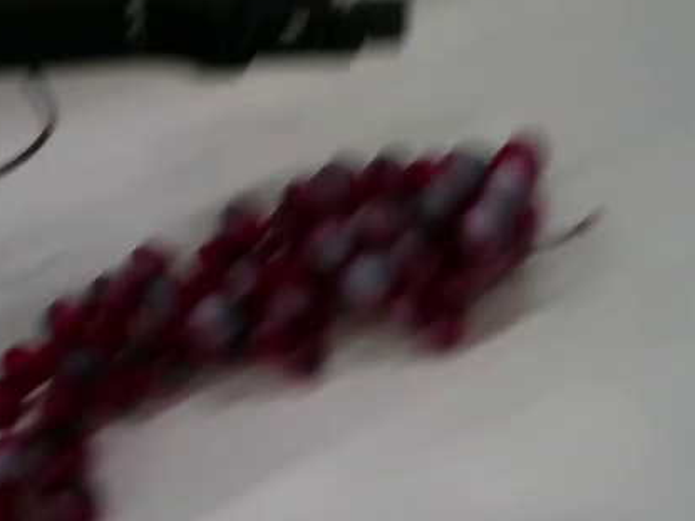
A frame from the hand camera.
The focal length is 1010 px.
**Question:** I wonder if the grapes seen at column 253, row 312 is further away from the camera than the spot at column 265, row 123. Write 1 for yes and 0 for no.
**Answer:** 0

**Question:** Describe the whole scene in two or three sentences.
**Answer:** A long bunch of dark red grapes lies on a pale, whitish surface, with a thin stem sticking out at its right end. A black object, likely part of the gripper, reaches in from the top left, with a thin dark curved line below it. The whole picture is blurry.

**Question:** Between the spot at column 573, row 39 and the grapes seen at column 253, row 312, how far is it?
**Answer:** Approx. 0.297 metres

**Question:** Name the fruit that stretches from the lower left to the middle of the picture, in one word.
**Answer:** Grapes

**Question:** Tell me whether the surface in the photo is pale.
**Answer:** Yes, it is pale.

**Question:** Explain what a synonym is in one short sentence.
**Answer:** A synonym is a word that means the same or nearly the same as another word.

